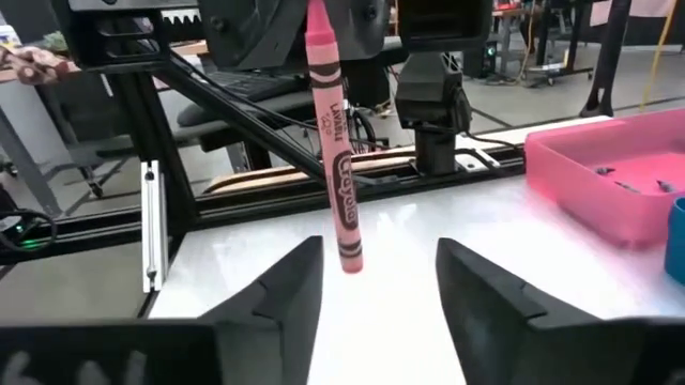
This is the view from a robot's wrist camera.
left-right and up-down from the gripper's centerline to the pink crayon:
Left 14 millimeters, then up 35 millimeters
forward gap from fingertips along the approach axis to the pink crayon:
5 millimeters
